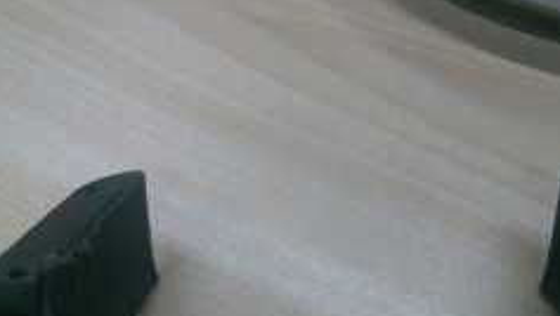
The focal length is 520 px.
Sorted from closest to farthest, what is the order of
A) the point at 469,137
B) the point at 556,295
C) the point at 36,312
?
1. the point at 36,312
2. the point at 556,295
3. the point at 469,137

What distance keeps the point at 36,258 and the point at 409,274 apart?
69 millimetres

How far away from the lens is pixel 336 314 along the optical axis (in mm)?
99

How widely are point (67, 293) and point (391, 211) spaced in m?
0.068

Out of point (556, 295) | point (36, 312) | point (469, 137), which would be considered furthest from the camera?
point (469, 137)

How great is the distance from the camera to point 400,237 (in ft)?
0.349

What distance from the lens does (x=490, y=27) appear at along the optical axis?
134mm

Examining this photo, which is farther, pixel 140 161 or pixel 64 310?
pixel 140 161

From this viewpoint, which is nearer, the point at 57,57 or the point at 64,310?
the point at 64,310

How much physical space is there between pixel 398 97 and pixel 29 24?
0.099m

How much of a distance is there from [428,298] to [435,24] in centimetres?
7.3

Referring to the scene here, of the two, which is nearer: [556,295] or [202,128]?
[556,295]

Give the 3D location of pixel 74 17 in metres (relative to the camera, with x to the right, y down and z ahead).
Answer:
(-0.055, -0.038, 0.141)

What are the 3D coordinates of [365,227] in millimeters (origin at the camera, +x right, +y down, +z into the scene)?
(18, 15, 108)

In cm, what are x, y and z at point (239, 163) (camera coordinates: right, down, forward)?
(-0.9, 0.1, 11.7)

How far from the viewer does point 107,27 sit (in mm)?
139

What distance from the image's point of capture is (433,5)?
5.45 inches

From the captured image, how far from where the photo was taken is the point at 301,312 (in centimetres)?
10.0

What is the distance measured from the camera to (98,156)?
4.68 inches

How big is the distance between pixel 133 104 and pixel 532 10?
100 mm

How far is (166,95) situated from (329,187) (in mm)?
46

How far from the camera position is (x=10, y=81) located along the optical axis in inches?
5.15

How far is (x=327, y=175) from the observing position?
114mm
